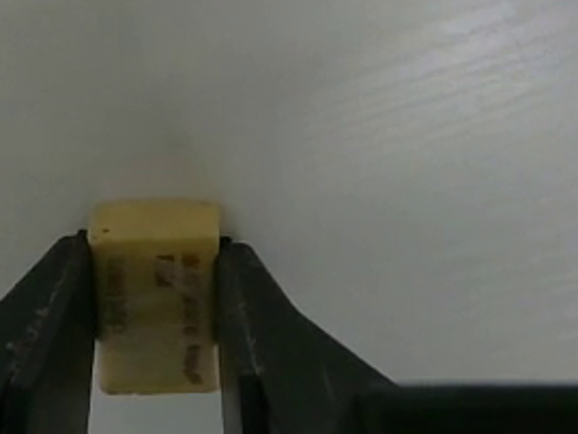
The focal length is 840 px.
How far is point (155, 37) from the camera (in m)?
0.136
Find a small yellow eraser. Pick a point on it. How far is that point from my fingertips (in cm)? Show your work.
Where the fingertips would meet: at (156, 258), depth ≈ 14.9 cm
Small yellow eraser: at (153, 321), depth ≈ 14.1 cm
Forward = object depth − fingertip depth = 14.1 − 14.9 = -0.8 cm
Right of the fingertips ≈ 0.0 cm
Down from the fingertips ≈ 0.9 cm
Total distance = √(forward² + right² + down²) = √((-0.8)² + 0.0² + 0.9²) = 1.2 cm
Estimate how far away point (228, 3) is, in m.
0.134
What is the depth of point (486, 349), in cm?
15.9
